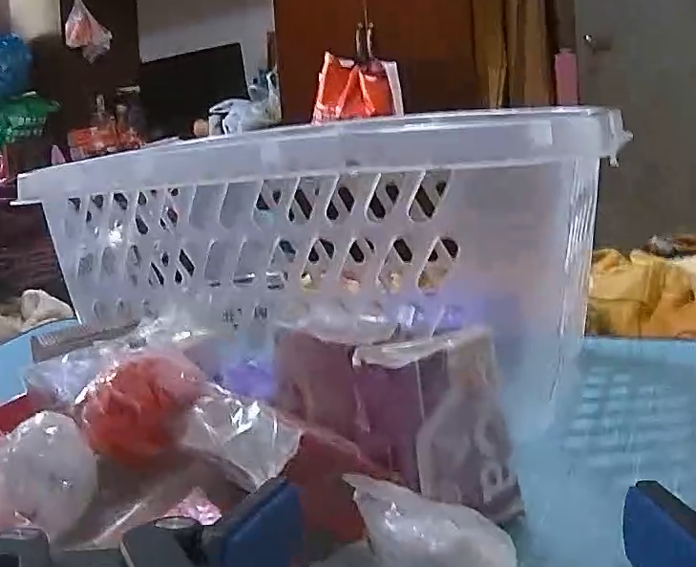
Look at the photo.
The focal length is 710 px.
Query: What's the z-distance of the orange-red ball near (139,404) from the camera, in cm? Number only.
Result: 22
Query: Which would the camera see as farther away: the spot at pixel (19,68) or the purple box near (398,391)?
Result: spot at pixel (19,68)
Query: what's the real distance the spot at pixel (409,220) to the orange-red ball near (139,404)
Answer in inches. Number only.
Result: 4
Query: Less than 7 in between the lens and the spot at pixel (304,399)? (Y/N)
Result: N
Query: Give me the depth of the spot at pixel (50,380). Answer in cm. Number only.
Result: 25
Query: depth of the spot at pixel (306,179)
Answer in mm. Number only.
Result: 254
